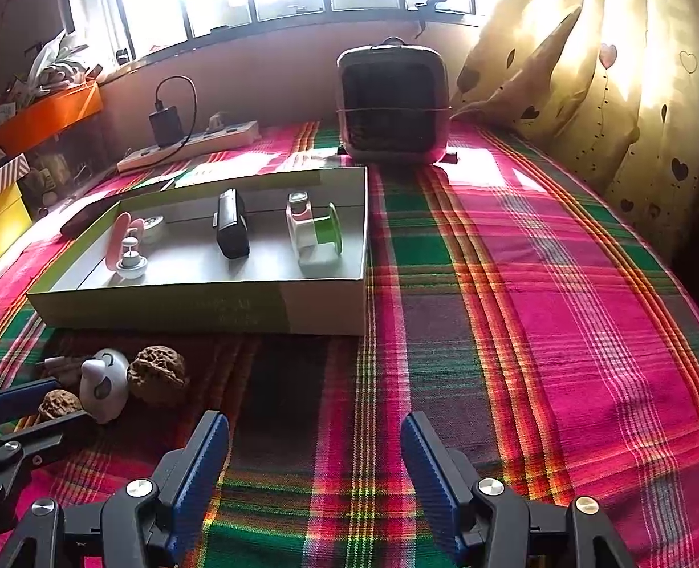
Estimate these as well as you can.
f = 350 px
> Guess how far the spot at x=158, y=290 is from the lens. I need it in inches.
approximately 6.4 in
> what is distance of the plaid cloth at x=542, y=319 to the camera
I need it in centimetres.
approximately 18.0 cm
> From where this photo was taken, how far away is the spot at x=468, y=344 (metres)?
approximately 0.170 m
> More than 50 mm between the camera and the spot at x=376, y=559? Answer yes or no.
yes
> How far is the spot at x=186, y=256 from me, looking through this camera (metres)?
approximately 0.251 m
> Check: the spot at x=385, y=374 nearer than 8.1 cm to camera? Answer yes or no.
no
